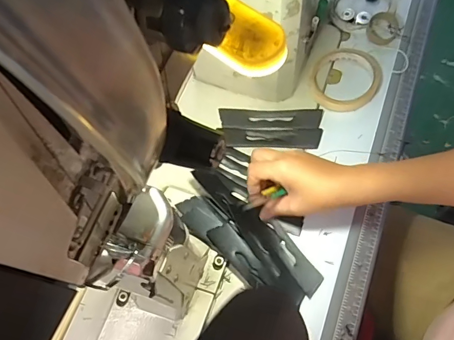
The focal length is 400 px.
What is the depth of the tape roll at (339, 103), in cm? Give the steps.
Edges: (310, 78), (383, 78)
Real size ≈ 9.5 cm
Size in pixels = 383 − 310 = 73 px
Distance = focal length × real size ÷ size in pixels = 400 × 9.5 ÷ 73 = 52.1 cm
